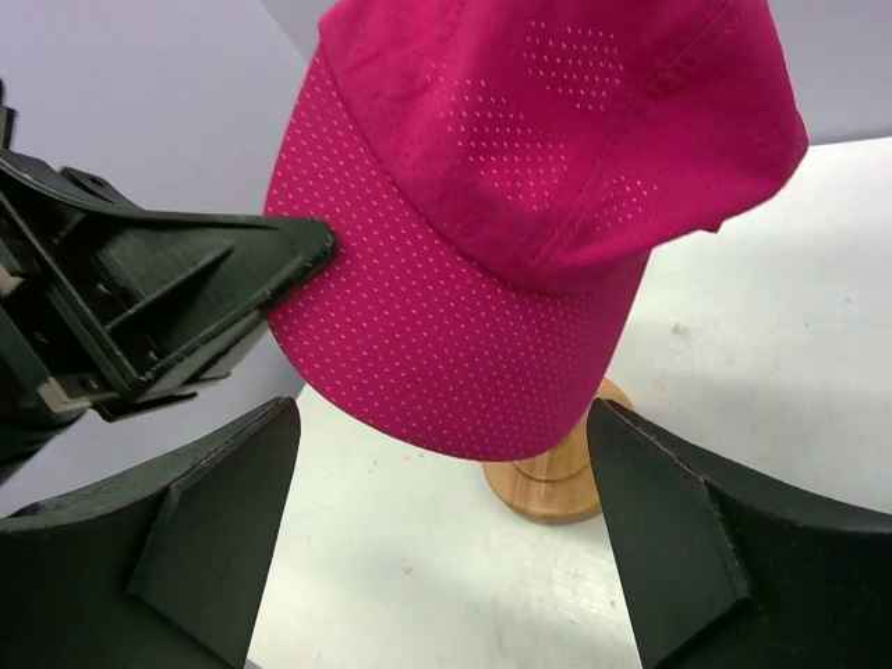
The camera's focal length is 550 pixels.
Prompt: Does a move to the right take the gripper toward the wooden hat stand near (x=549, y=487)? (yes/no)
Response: yes

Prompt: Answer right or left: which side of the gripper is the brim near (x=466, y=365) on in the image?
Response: right

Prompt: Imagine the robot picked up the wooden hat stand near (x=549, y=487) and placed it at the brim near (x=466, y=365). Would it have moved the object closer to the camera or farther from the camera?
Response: closer

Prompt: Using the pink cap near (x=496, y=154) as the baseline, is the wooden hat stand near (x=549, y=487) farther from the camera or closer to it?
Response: farther

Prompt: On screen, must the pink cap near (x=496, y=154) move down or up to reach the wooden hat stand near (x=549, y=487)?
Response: down

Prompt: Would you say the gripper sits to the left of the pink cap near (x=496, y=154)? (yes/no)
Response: yes

